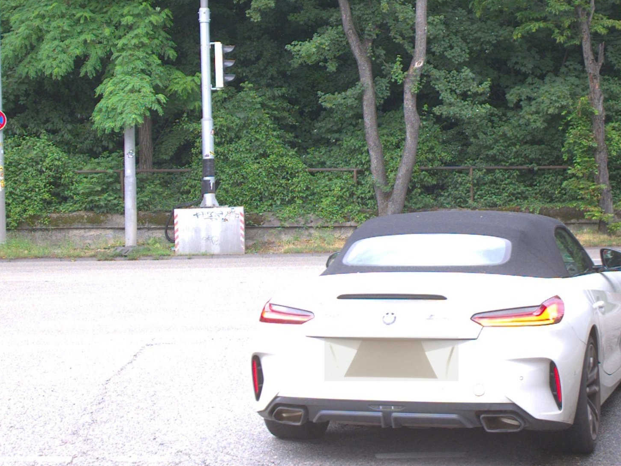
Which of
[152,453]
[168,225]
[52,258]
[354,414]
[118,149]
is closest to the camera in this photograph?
[354,414]

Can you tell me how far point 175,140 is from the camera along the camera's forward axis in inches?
1346

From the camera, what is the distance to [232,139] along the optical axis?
31.6 metres

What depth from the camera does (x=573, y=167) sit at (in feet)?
105

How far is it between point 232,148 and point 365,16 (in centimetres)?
403

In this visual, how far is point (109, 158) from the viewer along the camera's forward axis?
104ft

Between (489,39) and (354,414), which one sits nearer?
(354,414)

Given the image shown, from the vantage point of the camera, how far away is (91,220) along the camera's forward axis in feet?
103

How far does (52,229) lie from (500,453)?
79.7 feet

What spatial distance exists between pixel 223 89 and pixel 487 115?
218 inches

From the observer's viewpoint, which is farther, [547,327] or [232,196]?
[232,196]

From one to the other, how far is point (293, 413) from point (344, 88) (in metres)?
27.5

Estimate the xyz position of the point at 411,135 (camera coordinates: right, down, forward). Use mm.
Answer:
(2204, -2118, 31999)

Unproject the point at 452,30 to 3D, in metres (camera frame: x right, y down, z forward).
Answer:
(3.05, -4.31, 31.44)

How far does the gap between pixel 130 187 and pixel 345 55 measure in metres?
5.42

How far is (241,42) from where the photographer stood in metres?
34.8

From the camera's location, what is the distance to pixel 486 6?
104ft

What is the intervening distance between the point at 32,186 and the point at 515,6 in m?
11.0

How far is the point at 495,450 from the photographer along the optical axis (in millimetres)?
7283

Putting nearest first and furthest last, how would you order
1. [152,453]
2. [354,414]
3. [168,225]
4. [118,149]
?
[354,414]
[152,453]
[168,225]
[118,149]

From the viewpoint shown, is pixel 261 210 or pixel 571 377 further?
pixel 261 210

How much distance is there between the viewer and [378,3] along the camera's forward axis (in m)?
34.1

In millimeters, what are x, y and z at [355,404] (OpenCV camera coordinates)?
(225, 845, 7289)
